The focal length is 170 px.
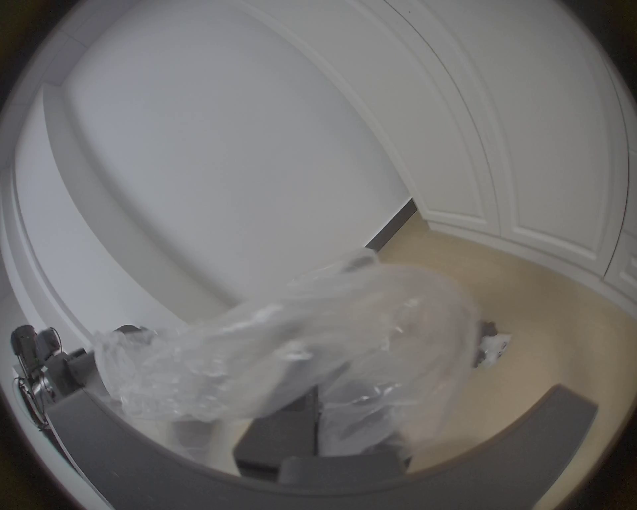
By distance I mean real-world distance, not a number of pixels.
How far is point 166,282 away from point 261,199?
0.57 metres

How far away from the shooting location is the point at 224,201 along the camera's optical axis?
70.5cm

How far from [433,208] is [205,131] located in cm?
107.7

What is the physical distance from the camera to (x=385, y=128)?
520 millimetres

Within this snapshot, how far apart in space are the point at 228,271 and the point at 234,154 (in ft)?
1.83

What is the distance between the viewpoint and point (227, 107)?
1.857 ft

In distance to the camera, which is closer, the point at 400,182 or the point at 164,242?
the point at 164,242

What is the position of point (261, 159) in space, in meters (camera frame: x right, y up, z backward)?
(-0.261, 0.437, -0.692)

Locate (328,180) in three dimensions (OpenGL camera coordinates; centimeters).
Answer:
(4.6, 37.2, -80.1)

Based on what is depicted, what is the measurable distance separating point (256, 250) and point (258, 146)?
1.608ft

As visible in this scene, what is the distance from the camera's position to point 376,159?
2.721 feet

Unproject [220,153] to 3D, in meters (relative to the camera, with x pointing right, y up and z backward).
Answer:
(-0.439, 0.455, -0.632)

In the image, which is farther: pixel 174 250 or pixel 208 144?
pixel 174 250

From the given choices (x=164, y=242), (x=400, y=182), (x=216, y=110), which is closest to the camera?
(x=216, y=110)

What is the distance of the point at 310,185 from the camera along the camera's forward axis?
78.8cm

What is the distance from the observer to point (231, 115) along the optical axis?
58.5 cm

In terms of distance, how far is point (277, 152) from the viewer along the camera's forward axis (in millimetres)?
701

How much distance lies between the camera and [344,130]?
741 millimetres

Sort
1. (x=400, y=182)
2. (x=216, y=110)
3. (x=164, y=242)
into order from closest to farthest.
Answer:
(x=216, y=110)
(x=164, y=242)
(x=400, y=182)

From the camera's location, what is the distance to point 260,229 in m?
0.79

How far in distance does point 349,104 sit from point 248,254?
3.024ft

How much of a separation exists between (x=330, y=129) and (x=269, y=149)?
31.2 cm
